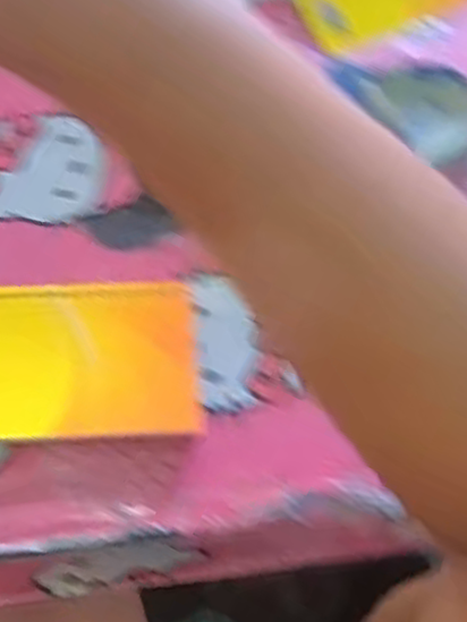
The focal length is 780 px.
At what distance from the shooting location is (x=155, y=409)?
37.2 cm

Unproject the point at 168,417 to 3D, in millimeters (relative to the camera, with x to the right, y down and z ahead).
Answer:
(-31, 51, 371)

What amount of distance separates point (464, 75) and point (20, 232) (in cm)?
28.5

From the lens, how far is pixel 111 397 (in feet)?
1.228

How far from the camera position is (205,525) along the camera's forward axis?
0.365m

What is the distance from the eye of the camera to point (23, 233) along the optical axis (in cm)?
42.8

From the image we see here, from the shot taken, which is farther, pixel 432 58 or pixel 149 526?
pixel 432 58

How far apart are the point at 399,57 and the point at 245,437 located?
0.263 metres

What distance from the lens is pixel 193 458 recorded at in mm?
381

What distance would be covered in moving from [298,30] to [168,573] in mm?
348

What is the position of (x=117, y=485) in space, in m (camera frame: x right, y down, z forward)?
(-0.055, 0.082, 0.365)

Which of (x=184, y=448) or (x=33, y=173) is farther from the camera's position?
(x=33, y=173)

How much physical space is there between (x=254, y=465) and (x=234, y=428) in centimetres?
2.1

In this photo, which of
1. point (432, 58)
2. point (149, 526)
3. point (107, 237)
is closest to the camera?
point (149, 526)

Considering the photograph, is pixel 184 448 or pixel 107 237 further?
pixel 107 237

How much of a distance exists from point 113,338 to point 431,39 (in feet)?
0.963

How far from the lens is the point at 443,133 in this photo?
0.466 meters

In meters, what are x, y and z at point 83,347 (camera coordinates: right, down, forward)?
(-0.075, 0.018, 0.383)

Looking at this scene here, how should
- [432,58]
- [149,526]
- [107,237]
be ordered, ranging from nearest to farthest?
[149,526] < [107,237] < [432,58]

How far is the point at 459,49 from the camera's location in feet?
1.673

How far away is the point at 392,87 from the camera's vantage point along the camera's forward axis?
468 mm

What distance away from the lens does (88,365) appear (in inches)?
14.97

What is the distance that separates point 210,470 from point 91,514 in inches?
2.38
